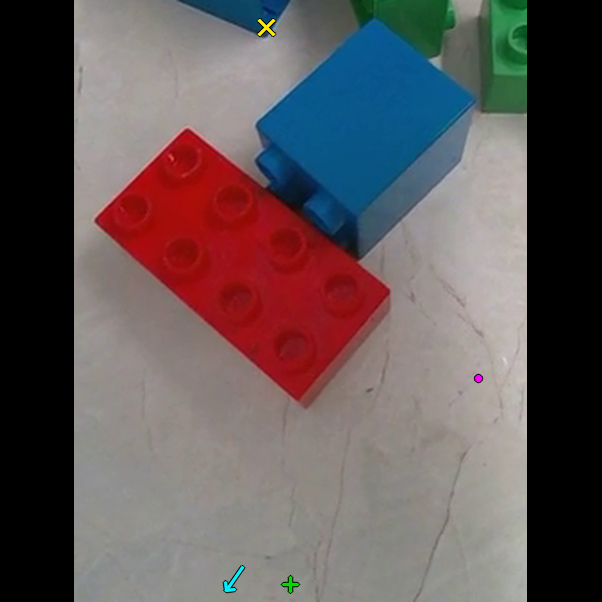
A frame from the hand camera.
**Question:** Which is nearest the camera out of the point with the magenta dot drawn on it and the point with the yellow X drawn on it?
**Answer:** point with the magenta dot drawn on it

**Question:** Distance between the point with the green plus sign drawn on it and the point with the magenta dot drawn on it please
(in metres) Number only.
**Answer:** 0.062

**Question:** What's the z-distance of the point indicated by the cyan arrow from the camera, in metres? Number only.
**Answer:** 0.161

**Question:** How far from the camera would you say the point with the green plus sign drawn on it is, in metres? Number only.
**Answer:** 0.160

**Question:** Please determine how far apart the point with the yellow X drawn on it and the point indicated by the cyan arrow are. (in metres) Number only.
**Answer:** 0.143

